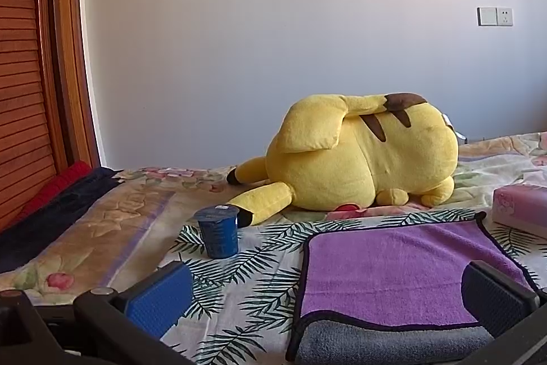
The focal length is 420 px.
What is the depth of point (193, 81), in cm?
180.2
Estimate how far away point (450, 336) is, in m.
0.372
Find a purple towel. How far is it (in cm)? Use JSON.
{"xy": [394, 268], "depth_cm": 53.9}
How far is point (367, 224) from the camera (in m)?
0.697
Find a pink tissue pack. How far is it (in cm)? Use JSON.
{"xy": [542, 214], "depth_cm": 57.4}
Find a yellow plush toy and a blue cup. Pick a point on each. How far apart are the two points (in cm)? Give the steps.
Yellow plush toy: at (360, 155), depth ≈ 80.9 cm
Blue cup: at (218, 231), depth ≈ 59.2 cm
Difference in the image plane ≈ 25.1 cm
Depth difference = 80.9 − 59.2 = 21.7 cm
Total distance = √(difference in the image plane² + depth difference²) = √(25.1² + 21.7²) = 33.2 cm
